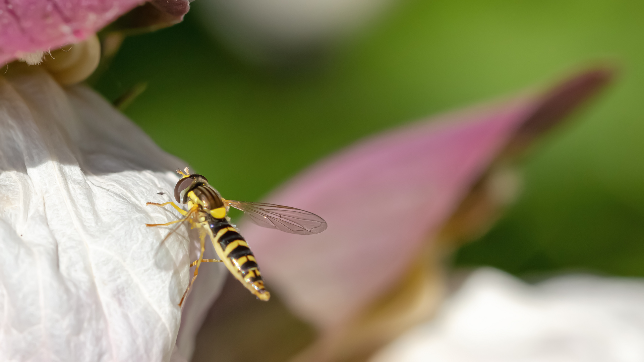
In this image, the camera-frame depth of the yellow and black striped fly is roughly 6cm.
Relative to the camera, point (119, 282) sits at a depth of 5cm.
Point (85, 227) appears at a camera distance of 5cm.
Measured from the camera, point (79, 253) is 5cm away.
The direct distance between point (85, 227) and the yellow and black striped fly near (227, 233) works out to 1cm.
